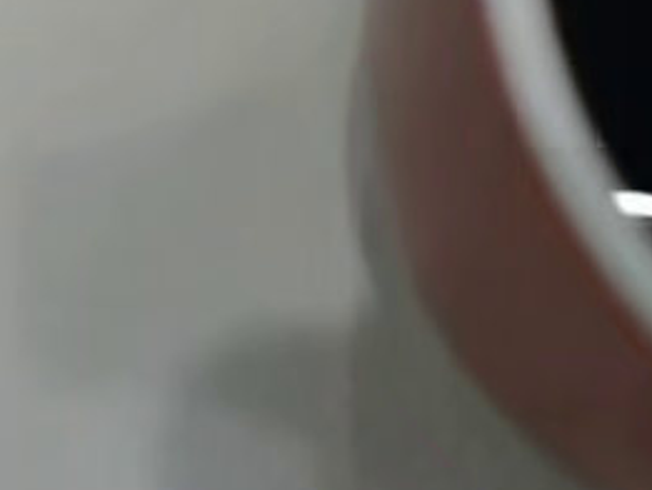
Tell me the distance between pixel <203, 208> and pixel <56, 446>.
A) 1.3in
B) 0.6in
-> A
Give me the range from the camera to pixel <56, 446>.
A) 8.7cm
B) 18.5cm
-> B
